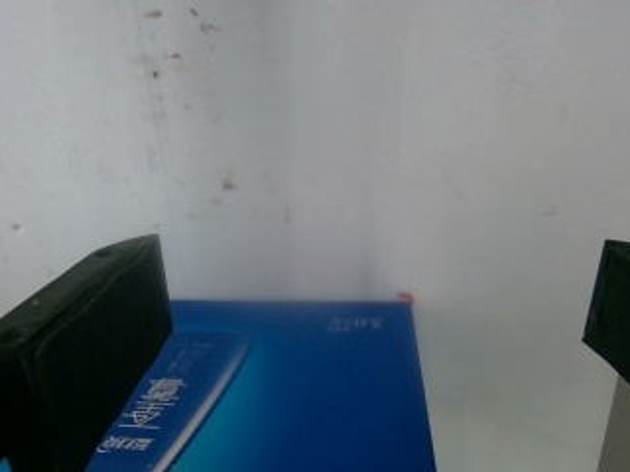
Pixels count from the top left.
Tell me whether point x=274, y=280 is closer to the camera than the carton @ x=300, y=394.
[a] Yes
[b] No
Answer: [b] No
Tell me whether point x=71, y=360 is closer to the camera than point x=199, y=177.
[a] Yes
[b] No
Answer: [a] Yes
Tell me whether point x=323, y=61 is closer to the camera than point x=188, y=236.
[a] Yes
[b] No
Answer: [a] Yes
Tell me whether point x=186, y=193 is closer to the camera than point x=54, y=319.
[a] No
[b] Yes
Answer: [a] No
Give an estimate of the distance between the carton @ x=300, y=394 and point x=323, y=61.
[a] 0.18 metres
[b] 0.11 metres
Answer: [a] 0.18 metres
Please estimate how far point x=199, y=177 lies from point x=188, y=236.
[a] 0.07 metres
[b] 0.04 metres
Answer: [b] 0.04 metres
